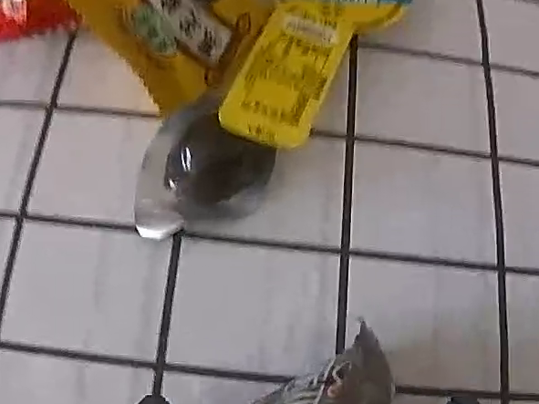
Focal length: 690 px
Query: Give the depth of the small yellow packet at (283,81) relative to the camera.
Result: 19.5 centimeters
Query: What width must the gripper clear to close on the small yellow packet at (283,81)?
Result: 2.6 centimeters
